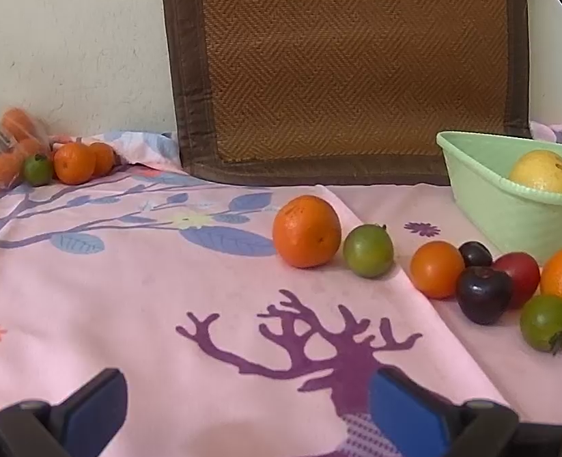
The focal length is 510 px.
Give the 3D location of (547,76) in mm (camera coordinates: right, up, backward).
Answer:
(330, 192, -550)

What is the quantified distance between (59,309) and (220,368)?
9.1 cm

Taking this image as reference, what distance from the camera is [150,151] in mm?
469

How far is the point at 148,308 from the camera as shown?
24.2 cm

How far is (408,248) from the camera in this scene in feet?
1.04

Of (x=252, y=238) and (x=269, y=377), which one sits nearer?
(x=269, y=377)

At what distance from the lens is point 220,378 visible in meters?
0.20

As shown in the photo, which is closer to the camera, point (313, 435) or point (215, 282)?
point (313, 435)

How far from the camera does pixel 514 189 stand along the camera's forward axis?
0.908ft

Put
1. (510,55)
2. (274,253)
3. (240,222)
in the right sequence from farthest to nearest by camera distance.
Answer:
1. (510,55)
2. (240,222)
3. (274,253)

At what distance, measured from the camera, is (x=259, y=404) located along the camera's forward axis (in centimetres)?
18.6

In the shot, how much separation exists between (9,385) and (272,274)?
0.492 ft

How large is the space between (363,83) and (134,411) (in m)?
0.41

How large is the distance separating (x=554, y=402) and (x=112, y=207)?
12.38 inches

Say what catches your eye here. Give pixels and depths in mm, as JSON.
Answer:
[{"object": "green fruit", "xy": [369, 250], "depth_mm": 272}, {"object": "brown woven mat", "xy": [346, 20], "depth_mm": 474}, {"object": "pink printed cloth", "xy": [106, 307], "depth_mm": 239}]

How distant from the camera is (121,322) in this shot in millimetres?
229

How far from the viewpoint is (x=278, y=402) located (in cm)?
18.8

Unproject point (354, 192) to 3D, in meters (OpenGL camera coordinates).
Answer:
(0.059, 0.029, -0.409)
